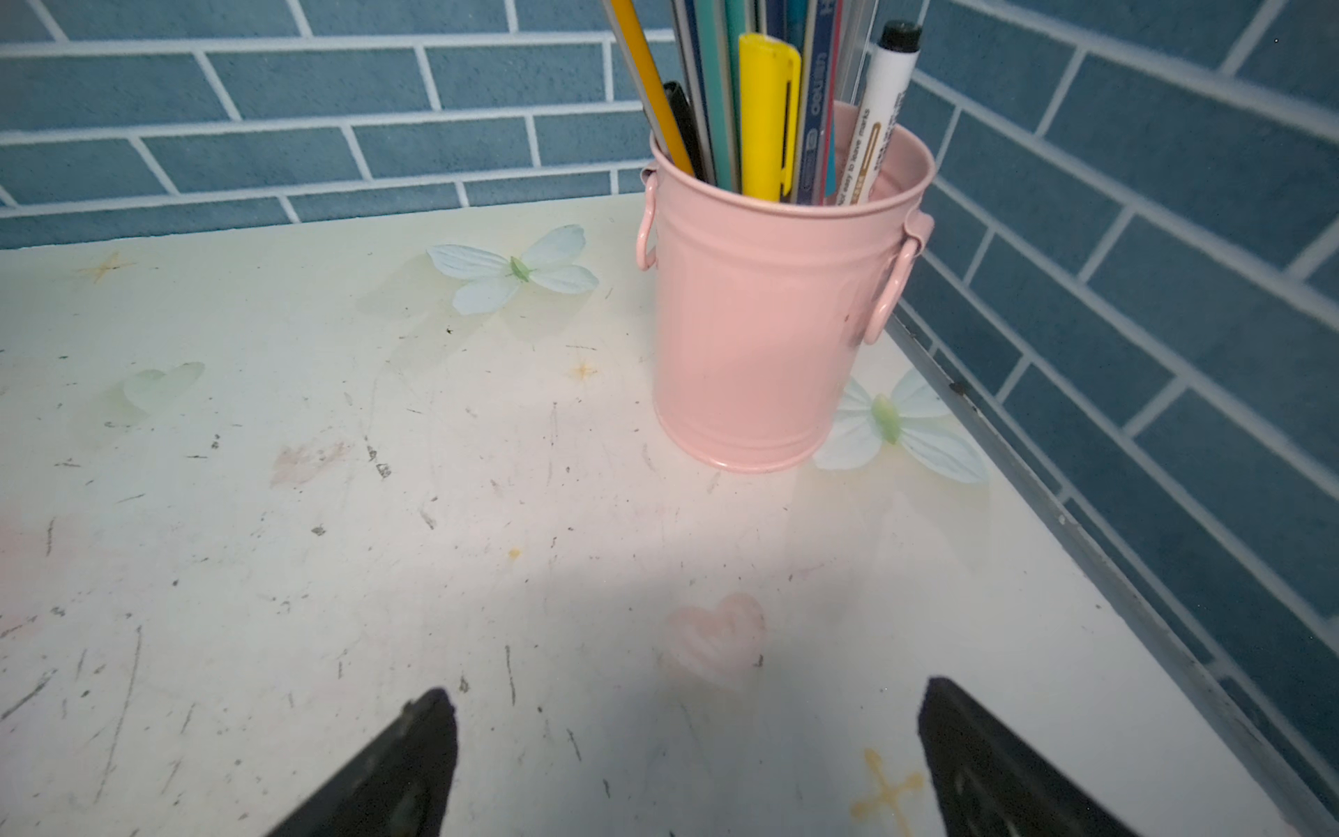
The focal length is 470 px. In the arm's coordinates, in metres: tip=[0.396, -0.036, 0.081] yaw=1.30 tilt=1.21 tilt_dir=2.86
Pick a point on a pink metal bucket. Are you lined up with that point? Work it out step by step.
Pink metal bucket: at (783, 280)
Going straight down, the gripper lands at: (671, 773)
Offset right in the picture ≈ 0.032 m
Offset up in the picture ≈ 0.109 m
Picture right, in the arm's axes = (cos(yaw), sin(yaw)) = (cos(1.30), sin(1.30)) = (0.267, 0.964)
Picture up, in the arm's axes = (-sin(yaw), cos(yaw)) = (-0.964, 0.267)
Move = offset right × picture right + offset up × picture up = 0.032 × (0.267, 0.964) + 0.109 × (-0.964, 0.267) = (-0.097, 0.060) m
New position = tip + move = (0.396, -0.036) + (-0.097, 0.060) = (0.299, 0.024) m
Distance to move = √((-0.097)² + 0.060²) = 0.114 m
Lined up (within 0.02 m)? 0.114 ≥ 0.02, so no
